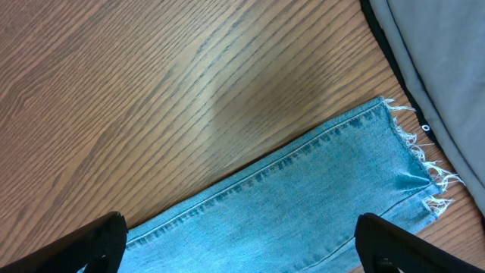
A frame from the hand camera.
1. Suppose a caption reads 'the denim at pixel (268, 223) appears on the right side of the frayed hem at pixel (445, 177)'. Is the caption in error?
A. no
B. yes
B
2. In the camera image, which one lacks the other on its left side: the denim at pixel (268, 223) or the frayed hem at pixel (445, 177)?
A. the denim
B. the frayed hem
A
